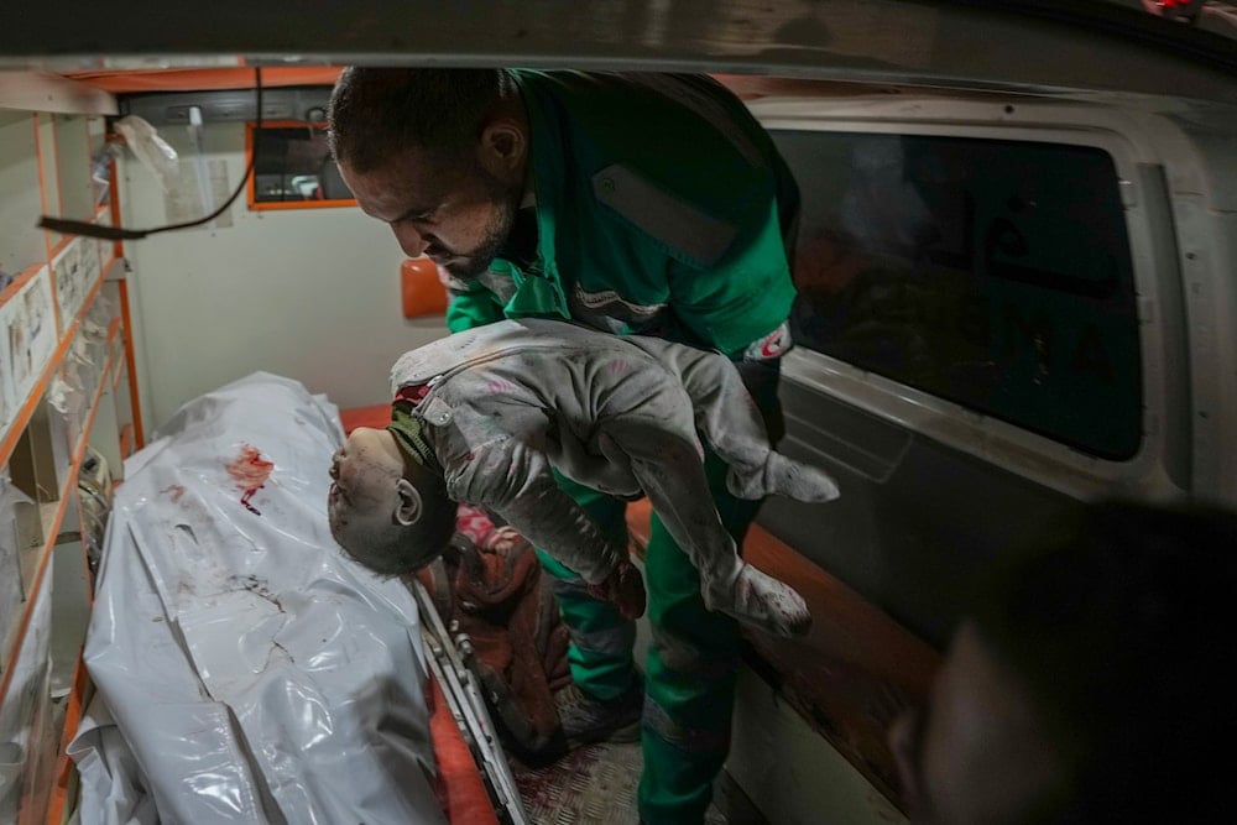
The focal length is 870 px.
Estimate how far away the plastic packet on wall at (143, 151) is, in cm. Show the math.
Edges: (121, 118), (176, 179)
Real span ≈ 18.8 cm
Span in the image = sqrt((176 - 121)^2 + (179 - 118)^2) = 82 px
Distance = focal length * real span / span in the image = 870 * 18.8 / 82 = 199.5 cm
